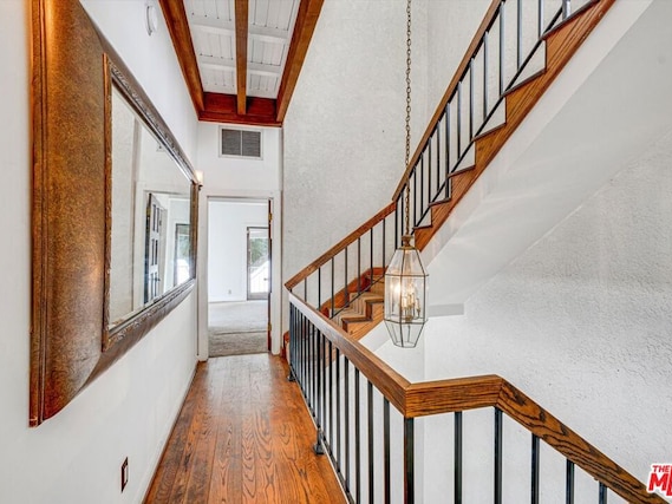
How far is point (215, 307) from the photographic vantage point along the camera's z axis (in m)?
7.92

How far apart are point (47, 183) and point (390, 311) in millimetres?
1725

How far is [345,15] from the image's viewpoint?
3.40m

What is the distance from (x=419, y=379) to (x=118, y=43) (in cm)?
353

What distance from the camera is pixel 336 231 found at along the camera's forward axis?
4283 millimetres

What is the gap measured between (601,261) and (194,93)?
3.61 m

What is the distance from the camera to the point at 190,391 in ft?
10.5

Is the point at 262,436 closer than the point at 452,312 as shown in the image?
Yes

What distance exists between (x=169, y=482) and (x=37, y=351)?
1.55m

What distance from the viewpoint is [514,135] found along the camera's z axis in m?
1.72

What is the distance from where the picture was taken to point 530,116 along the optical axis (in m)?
1.63

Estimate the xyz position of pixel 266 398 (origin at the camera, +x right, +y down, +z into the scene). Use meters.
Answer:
(-0.61, 1.28, 3.08)

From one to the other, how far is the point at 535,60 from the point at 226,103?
3.11m

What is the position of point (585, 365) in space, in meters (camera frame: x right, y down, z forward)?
(1.38, 0.63, 2.01)

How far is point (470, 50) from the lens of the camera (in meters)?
2.15

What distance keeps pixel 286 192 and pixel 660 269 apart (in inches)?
133

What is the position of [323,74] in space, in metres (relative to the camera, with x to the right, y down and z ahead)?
(-0.15, -2.02, 4.02)

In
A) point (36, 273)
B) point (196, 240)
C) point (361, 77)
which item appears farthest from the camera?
point (361, 77)

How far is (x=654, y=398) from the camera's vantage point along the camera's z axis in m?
1.68

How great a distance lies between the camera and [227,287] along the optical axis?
890 cm

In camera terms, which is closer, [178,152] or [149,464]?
[149,464]

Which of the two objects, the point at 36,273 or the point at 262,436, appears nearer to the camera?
the point at 36,273

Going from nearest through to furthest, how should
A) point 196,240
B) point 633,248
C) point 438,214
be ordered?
point 633,248, point 438,214, point 196,240
